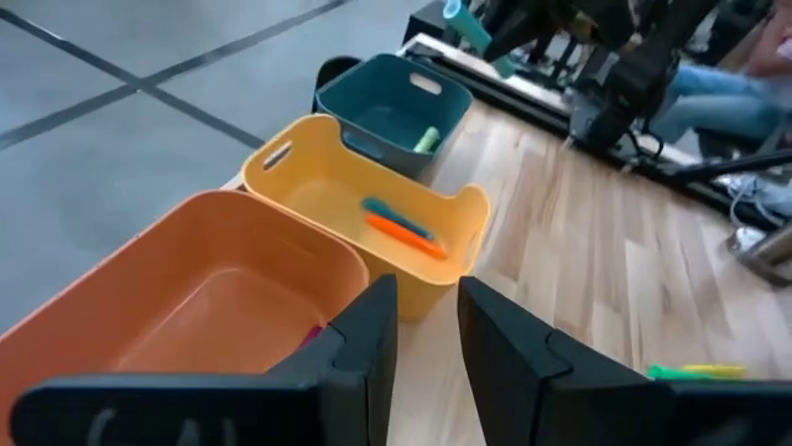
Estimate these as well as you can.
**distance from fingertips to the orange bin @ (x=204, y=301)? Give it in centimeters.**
26.6cm.

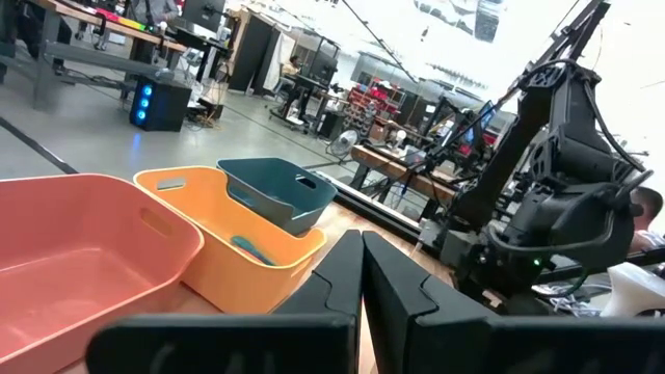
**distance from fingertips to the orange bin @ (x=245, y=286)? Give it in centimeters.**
23.3cm.

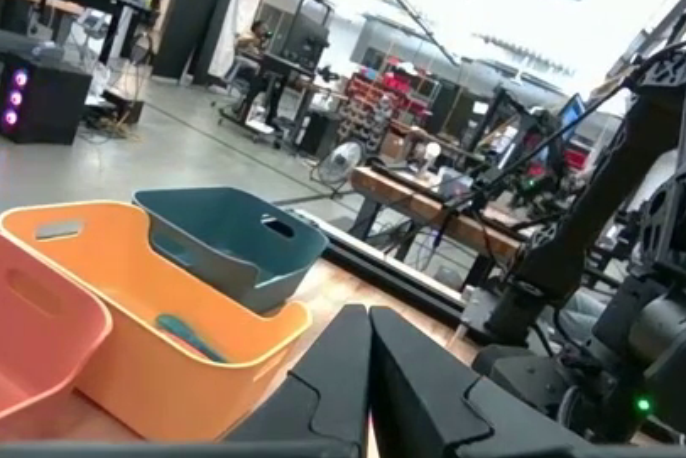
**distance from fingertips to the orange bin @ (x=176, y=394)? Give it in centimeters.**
23.3cm.

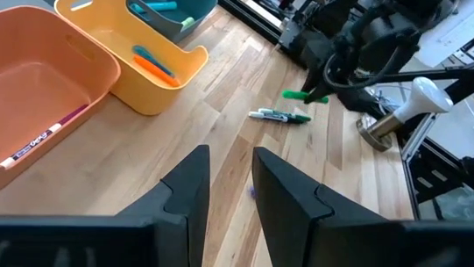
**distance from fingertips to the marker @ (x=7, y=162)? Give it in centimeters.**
22.6cm.

